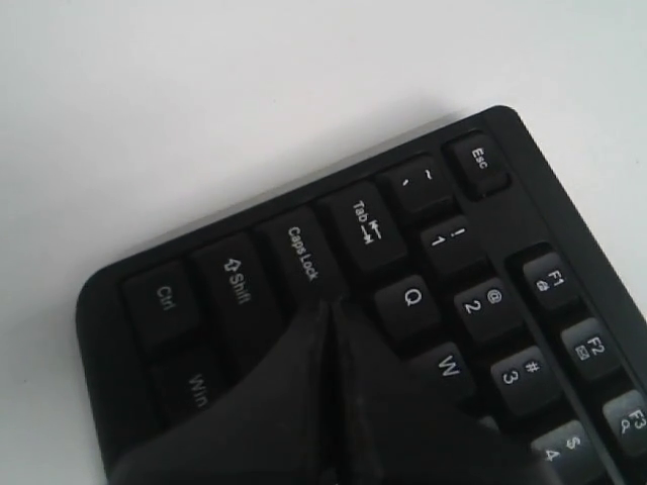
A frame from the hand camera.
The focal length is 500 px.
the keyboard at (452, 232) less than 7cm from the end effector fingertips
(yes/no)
Yes.
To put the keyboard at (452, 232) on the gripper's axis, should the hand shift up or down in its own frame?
Up.
